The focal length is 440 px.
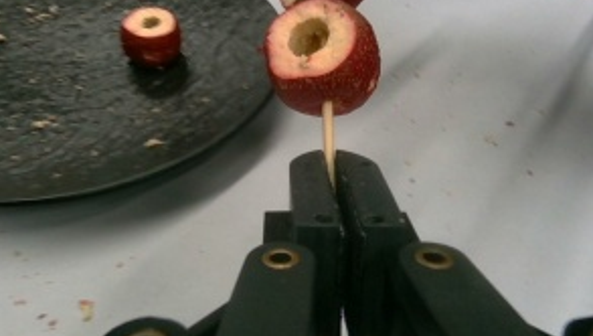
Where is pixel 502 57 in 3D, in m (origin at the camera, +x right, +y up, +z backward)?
(0.128, 0.069, -0.275)

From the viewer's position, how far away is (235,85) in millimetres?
206

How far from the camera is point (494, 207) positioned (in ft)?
0.632

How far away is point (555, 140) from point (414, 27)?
11.7 cm

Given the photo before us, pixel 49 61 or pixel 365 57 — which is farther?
pixel 49 61

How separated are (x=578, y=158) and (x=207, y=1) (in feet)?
0.714

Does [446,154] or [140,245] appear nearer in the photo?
[140,245]

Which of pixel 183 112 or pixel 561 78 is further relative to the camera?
pixel 561 78

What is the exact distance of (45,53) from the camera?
8.83 inches

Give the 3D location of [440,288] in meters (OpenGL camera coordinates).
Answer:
(0.021, -0.017, -0.064)

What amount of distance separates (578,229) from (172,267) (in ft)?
0.548

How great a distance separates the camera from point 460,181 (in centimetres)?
20.2

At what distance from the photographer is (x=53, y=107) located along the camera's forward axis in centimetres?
19.7

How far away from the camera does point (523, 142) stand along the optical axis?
0.733 ft

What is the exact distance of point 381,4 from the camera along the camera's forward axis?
12.20 inches

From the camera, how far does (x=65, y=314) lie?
0.145 m

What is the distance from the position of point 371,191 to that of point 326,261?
0.018m
